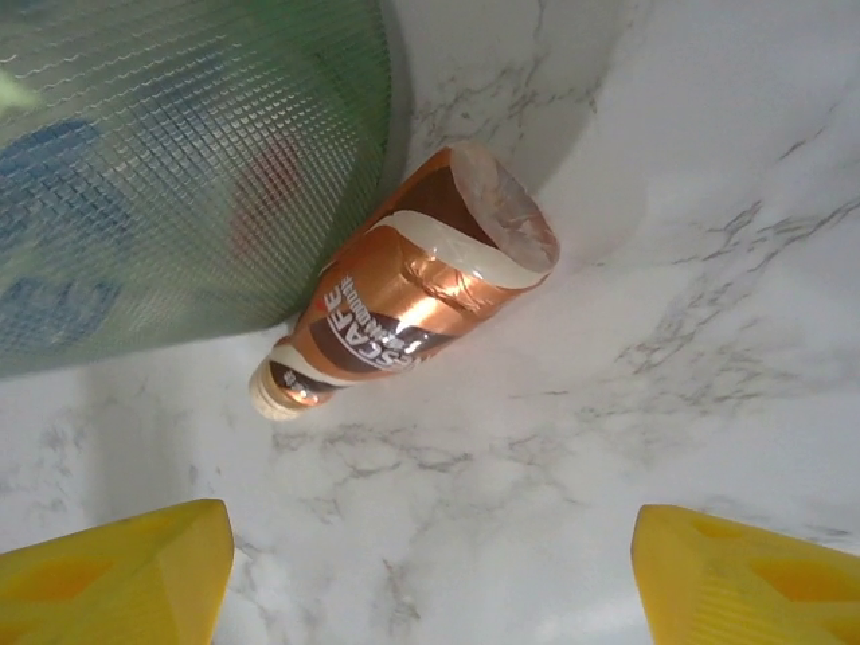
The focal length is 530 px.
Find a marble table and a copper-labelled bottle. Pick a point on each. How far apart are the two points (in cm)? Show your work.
Marble table: at (699, 269), depth ≈ 18.6 cm
Copper-labelled bottle: at (405, 303), depth ≈ 18.0 cm
Offset in the image plane ≈ 10.4 cm
Depth offset = 18.6 - 18.0 = 0.6 cm
Total distance = √(offset in the image plane² + depth offset²) = √(10.4² + 0.6²) = 10.4 cm
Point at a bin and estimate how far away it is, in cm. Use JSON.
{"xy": [176, 176], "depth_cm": 14.6}
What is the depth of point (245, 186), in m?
0.169
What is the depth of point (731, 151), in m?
0.178
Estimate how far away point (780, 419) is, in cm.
17.8
